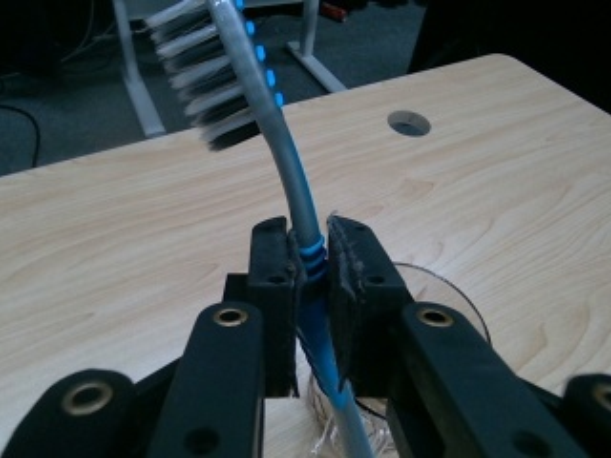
distance camera to pixel (516, 212) ... 41 centimeters
depth at pixel (445, 256) ... 37 centimeters
depth to pixel (426, 403) ... 6 centimeters
estimated depth of pixel (180, 262) ... 32 centimeters
camera range to pixel (329, 437) ... 26 centimeters
depth to pixel (306, 44) ... 178 centimeters
pixel (262, 205) depth (from camera) ... 38 centimeters
